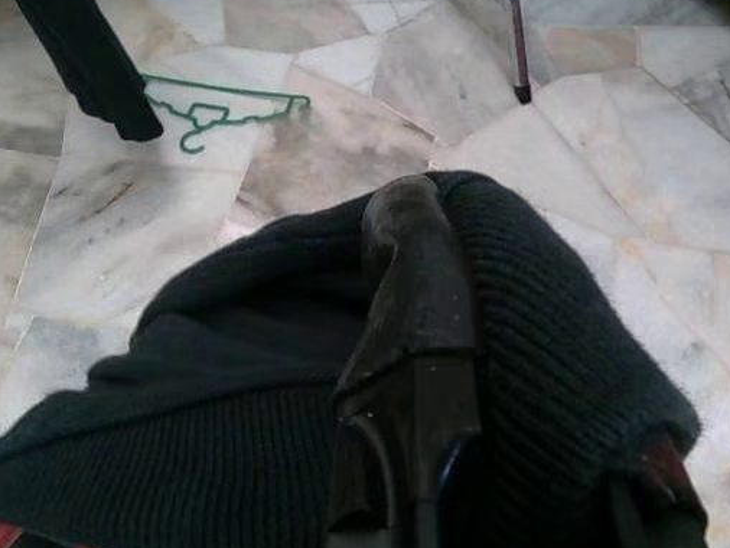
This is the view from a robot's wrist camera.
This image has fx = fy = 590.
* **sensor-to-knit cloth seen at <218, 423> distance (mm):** 93
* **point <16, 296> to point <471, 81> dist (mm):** 824
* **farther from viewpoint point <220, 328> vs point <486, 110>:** point <486, 110>
